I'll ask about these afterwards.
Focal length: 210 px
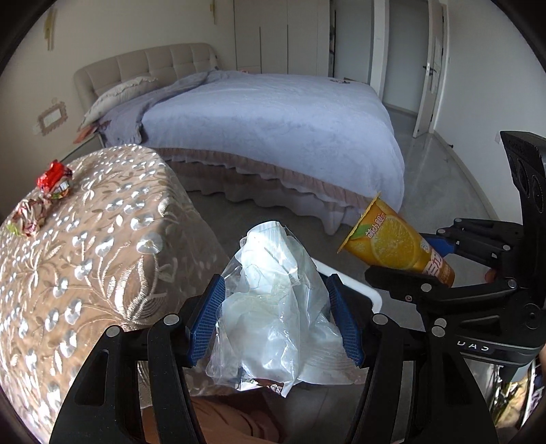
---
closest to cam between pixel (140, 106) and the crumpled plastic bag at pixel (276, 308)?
crumpled plastic bag at pixel (276, 308)
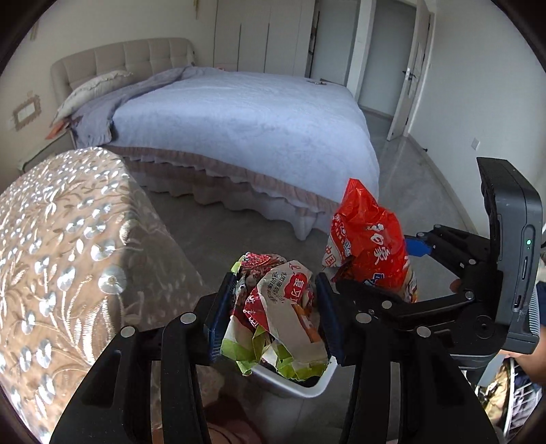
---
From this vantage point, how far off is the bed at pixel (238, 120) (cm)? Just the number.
63.8
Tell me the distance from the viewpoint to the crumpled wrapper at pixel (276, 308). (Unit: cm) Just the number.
8.3
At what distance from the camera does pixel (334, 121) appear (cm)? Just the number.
61.5
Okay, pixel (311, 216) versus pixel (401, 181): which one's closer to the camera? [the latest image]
pixel (311, 216)
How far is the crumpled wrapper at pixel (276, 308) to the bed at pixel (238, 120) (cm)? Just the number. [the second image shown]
69.5
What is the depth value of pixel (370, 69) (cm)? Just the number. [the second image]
245.6
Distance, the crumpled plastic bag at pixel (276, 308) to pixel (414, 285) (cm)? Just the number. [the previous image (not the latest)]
8.6
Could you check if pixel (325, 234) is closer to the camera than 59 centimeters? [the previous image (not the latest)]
no
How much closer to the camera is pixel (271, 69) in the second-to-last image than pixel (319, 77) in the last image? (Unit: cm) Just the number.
50.5
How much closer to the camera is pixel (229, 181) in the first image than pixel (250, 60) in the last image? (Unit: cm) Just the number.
144.6
